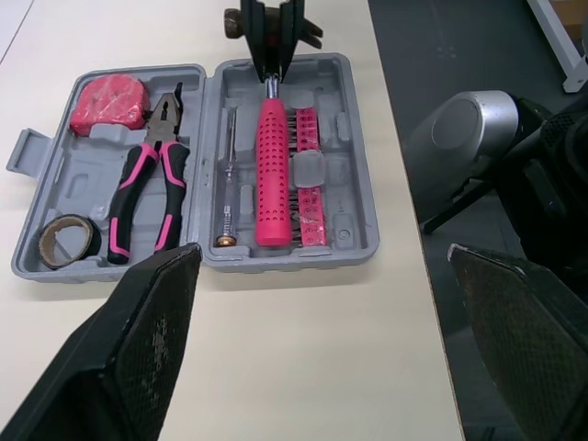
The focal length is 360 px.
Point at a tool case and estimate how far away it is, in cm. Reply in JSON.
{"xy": [76, 169], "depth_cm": 28.8}
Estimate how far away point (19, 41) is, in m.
0.389
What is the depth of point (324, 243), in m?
0.236
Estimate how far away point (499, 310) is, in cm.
7.9
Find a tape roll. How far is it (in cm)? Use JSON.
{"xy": [93, 241], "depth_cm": 24.8}
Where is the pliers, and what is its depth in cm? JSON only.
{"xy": [160, 144], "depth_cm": 28.6}
